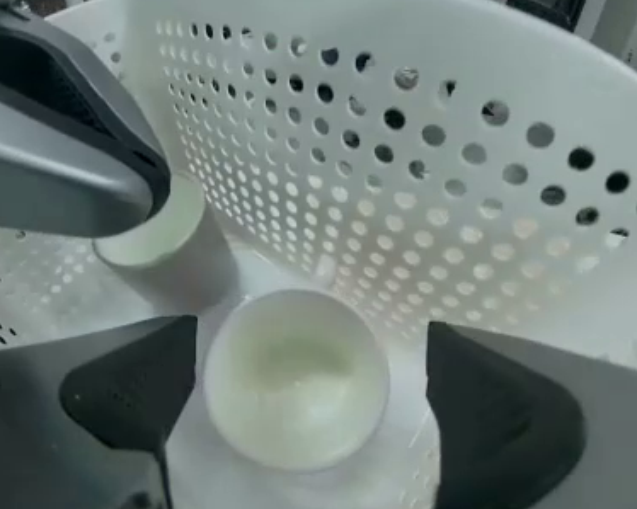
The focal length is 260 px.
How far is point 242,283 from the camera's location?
237 millimetres

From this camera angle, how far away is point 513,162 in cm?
7.0

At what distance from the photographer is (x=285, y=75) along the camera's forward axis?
3.74 inches

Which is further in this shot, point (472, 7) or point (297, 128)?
point (297, 128)

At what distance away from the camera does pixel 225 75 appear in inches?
4.49

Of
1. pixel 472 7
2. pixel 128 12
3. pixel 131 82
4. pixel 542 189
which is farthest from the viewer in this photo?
pixel 131 82

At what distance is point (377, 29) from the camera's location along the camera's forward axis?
0.208ft

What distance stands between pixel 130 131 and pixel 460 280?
0.15 meters

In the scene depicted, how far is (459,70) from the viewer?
60 millimetres

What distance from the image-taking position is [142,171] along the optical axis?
0.06 metres

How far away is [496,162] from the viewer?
7.4 centimetres

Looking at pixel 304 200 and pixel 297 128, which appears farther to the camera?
pixel 304 200

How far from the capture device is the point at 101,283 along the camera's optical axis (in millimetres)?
213

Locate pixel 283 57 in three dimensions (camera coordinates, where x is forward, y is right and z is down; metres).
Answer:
(0.088, -0.015, -0.083)

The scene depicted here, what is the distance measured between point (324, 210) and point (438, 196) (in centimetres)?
6.6

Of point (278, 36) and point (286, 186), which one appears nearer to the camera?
point (278, 36)

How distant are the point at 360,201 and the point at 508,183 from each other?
6.6 cm

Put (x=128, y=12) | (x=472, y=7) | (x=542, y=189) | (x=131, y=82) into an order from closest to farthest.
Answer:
(x=472, y=7)
(x=542, y=189)
(x=128, y=12)
(x=131, y=82)

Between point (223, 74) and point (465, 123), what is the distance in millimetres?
124

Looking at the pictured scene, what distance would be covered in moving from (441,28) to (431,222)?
0.246ft

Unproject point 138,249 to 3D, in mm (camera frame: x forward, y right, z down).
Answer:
(135, -106, 1)

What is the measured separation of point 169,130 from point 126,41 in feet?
0.27

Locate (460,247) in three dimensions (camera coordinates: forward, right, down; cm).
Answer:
(10.6, 6.2, -0.1)
